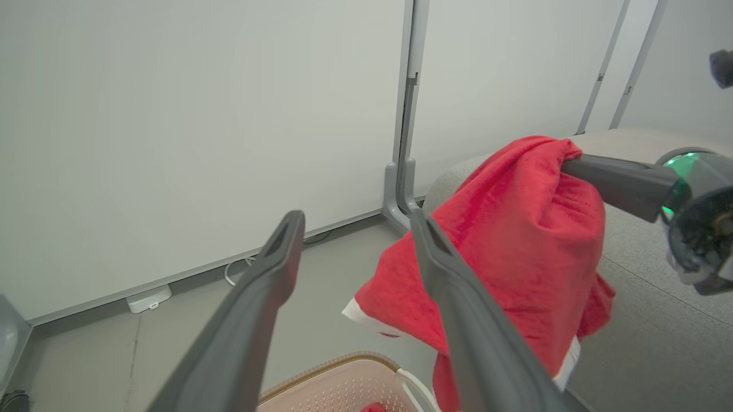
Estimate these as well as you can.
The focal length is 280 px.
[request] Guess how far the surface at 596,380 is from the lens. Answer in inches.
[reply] About 14.6 inches.
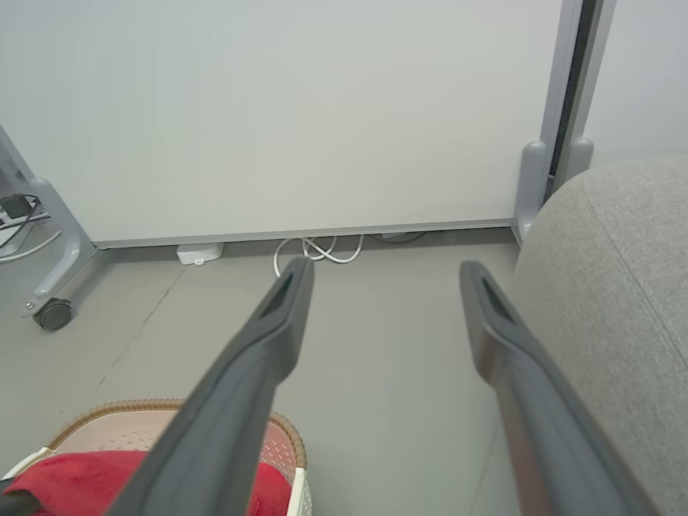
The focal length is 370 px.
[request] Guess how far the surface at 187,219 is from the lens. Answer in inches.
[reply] About 31.8 inches.
